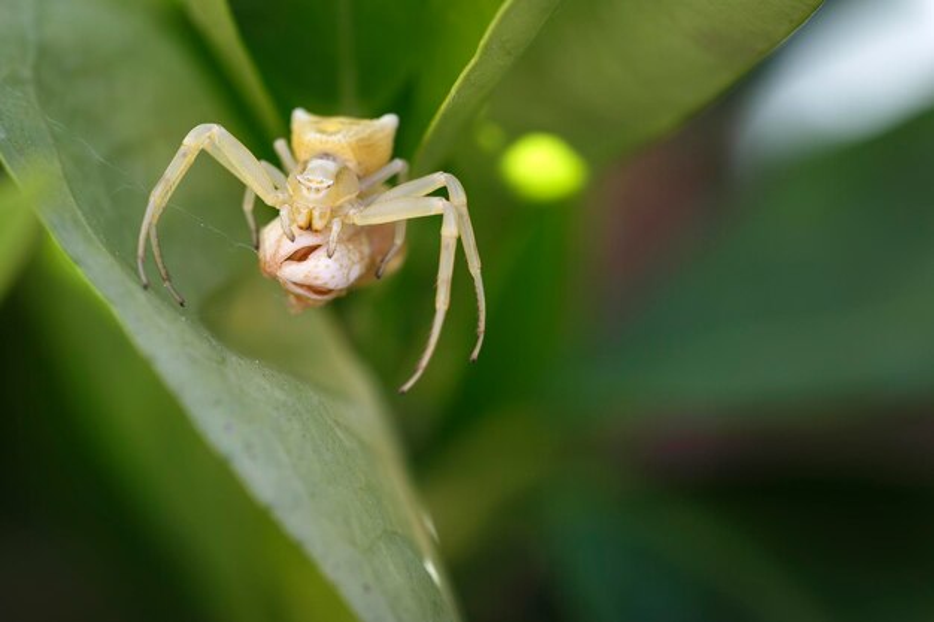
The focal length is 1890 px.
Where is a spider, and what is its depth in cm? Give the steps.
Location: (330, 212)
Opposite edges: (169, 167), (479, 257)
Apparent span = sqrt((479 - 169)^2 + (257 - 167)^2) = 323 px
Actual span: about 1.5 cm
Distance from the camera = focal length * actual span / apparent span = 1890 * 1.5 / 323 = 8.8 cm
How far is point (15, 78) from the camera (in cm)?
7.6
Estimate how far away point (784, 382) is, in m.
0.102
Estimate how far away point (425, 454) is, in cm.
9.8
